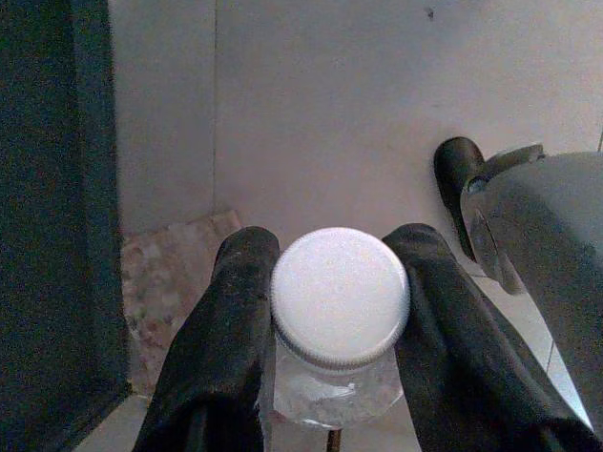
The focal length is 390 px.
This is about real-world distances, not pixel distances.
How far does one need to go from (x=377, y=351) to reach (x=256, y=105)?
66.1cm

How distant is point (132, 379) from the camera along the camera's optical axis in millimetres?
878

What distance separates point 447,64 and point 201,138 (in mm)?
438

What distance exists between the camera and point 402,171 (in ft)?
2.123

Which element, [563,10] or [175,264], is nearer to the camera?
[563,10]

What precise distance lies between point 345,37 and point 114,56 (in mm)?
431

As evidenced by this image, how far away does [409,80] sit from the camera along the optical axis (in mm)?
620

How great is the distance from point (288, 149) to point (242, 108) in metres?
0.110

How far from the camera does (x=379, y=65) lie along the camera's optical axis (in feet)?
2.051

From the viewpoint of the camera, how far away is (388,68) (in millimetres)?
623

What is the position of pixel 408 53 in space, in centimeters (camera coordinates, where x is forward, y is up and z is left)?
(61.3, 27.4, -17.1)

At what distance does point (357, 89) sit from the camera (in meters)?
0.639

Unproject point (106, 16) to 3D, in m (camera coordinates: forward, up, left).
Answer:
(0.687, 0.374, 0.348)

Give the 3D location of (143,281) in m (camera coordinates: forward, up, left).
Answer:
(0.808, -0.116, 0.328)

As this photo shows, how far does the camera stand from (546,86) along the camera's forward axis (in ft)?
1.913

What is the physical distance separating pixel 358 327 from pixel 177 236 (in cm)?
74.4

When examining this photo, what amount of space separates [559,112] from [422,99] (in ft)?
0.671

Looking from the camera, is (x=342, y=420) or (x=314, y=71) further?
(x=314, y=71)

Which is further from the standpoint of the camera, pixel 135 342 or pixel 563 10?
pixel 135 342

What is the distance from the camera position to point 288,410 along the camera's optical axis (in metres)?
0.105

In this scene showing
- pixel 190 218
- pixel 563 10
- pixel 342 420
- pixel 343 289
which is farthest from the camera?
pixel 190 218

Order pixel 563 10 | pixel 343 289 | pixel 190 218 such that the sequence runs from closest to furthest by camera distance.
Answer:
pixel 343 289 → pixel 563 10 → pixel 190 218

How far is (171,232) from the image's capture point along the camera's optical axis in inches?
30.39
